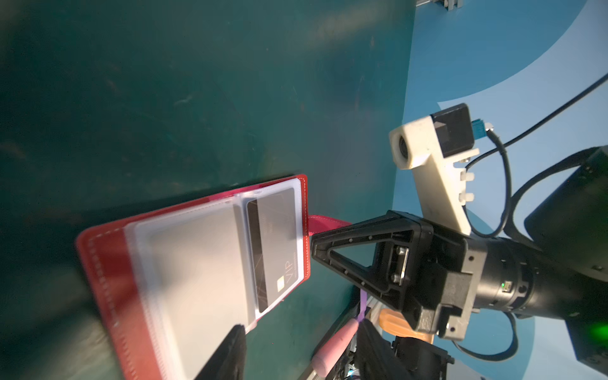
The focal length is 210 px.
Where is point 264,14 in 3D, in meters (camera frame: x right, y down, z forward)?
(-0.024, -0.116, 0.142)

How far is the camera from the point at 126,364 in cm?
9.9

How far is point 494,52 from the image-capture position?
1.533ft

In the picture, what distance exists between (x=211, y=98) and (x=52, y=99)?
0.06 meters

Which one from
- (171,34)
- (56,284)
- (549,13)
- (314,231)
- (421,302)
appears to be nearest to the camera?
(56,284)

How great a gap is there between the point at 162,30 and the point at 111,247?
9.3 centimetres

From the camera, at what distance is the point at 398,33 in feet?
1.35

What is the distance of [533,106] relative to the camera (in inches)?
17.64

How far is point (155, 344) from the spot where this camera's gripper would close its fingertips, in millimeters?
76

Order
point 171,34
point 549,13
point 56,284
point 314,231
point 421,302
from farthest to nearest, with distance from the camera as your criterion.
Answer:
point 549,13, point 314,231, point 421,302, point 171,34, point 56,284

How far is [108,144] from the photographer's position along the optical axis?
0.284ft

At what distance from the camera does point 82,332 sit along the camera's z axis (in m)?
0.09

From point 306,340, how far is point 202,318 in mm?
170

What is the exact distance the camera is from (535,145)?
454 millimetres

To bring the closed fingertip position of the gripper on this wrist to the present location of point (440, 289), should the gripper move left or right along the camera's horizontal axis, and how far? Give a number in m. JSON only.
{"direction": "right", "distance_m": 0.088}

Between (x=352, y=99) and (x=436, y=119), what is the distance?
15.4 centimetres

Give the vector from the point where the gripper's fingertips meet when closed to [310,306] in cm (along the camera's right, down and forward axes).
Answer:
(1.2, 6.7, 15.9)

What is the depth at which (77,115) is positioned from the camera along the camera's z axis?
7.9 centimetres

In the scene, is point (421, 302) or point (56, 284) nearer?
point (56, 284)

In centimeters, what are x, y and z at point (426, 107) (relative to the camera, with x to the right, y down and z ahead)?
(32.0, -22.1, 53.9)

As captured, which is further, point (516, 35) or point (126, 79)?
point (516, 35)

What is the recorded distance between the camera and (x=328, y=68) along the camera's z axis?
21.6cm

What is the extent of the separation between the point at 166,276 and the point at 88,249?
1.32 inches

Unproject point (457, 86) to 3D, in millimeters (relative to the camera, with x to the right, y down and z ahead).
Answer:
(372, -255, 505)

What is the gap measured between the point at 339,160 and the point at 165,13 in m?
0.20

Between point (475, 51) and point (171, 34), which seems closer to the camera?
point (171, 34)

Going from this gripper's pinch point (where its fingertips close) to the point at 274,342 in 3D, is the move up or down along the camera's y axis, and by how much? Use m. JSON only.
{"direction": "down", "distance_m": 0.076}
